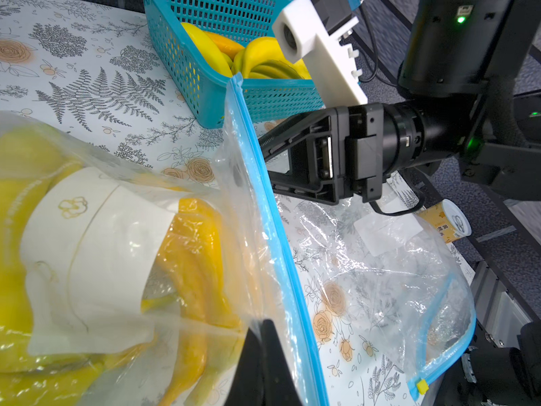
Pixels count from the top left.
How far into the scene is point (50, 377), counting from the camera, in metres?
roughly 0.130 m
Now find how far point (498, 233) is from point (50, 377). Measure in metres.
roughly 0.771 m
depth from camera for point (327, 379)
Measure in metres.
roughly 0.253 m
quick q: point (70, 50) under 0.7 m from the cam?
yes
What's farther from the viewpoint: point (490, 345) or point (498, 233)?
point (498, 233)
